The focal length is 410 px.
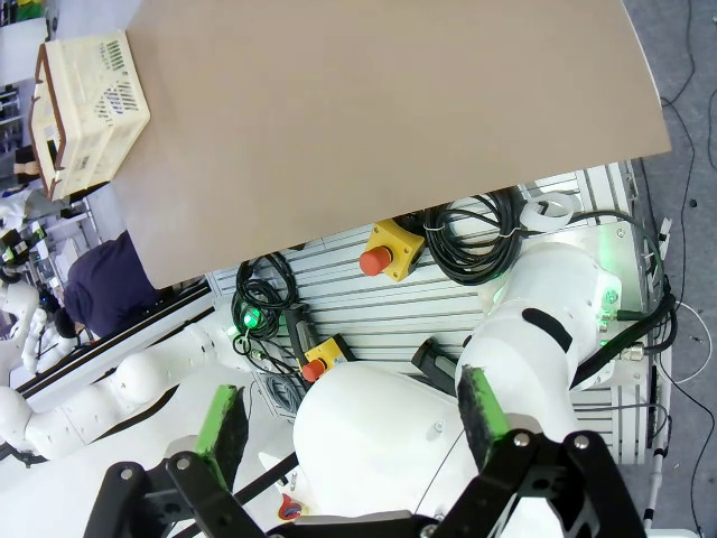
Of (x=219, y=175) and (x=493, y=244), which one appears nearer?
(x=493, y=244)

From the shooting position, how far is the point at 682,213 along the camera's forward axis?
3.229 feet

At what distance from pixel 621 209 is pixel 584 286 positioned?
0.349 feet

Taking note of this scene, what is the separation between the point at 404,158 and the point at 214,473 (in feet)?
1.311

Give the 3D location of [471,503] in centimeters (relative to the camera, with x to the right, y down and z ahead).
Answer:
(2.5, 5.0, 7.8)

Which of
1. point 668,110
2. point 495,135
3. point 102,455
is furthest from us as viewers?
point 102,455

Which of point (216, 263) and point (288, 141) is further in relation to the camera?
point (216, 263)

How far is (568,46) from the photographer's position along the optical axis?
0.286m

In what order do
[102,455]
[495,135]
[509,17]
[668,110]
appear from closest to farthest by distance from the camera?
[509,17]
[495,135]
[668,110]
[102,455]

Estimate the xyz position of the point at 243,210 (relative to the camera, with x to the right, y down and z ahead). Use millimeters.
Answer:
(-195, -112, 664)

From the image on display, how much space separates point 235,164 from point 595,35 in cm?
54.4

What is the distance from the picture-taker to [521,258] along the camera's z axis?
516 millimetres

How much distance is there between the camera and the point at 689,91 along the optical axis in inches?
32.60

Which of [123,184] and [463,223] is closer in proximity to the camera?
[463,223]

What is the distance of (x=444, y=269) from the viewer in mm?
581

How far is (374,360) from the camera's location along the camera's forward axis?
82.3cm

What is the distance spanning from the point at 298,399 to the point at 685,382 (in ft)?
4.385

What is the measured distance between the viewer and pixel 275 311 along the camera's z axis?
0.927 metres

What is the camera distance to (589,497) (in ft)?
0.256

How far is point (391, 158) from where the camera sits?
0.451 metres

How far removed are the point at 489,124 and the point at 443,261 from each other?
247 mm

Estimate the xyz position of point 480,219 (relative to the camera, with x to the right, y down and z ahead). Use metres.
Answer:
(0.163, -0.077, 0.530)

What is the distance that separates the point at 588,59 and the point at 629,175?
0.191 meters
